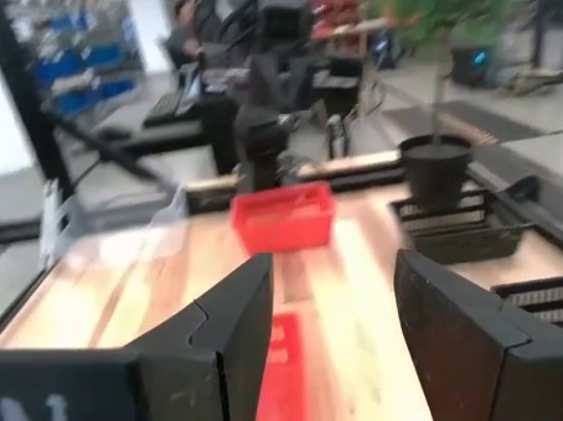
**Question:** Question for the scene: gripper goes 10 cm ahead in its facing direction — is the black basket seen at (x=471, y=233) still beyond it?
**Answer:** yes

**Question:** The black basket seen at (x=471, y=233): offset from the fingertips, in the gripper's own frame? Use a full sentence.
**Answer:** The fingertips will meet the black basket seen at (x=471, y=233) after a gripper-frame move of 20.7 cm right, 15.4 cm down and 35.4 cm forward.

